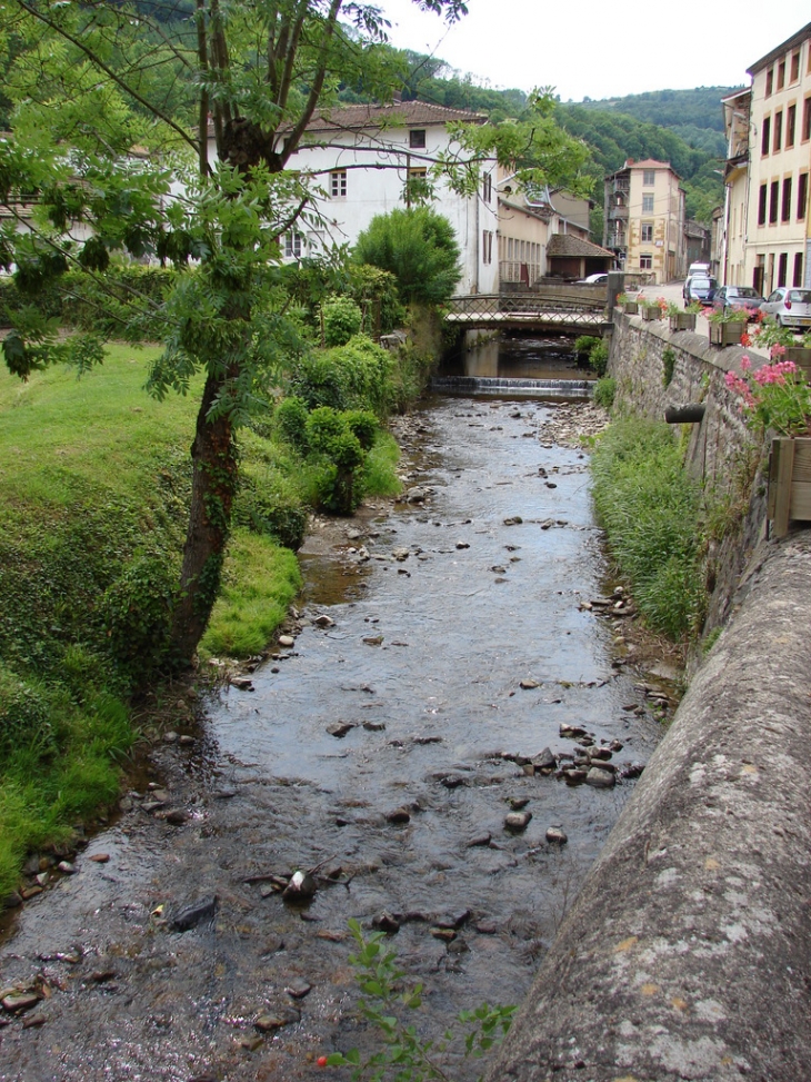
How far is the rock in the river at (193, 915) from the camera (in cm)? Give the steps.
Edges: (169, 928), (218, 900)
True span ≈ 32.6 cm
Span in the image = √((218 − 169)² + (928 − 900)²) = 56 px
Focal length ≈ 950 px
Distance = focal length × true span / span in the image = 950 × 32.6 / 56 = 553.0 cm
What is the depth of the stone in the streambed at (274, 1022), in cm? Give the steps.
Edges: (253, 1026), (300, 1016)
True span ≈ 23.3 cm
Span in the image = √((300 − 253)² + (1026 − 1016)²) = 48 px
Distance = focal length × true span / span in the image = 950 × 23.3 / 48 = 461.1 cm
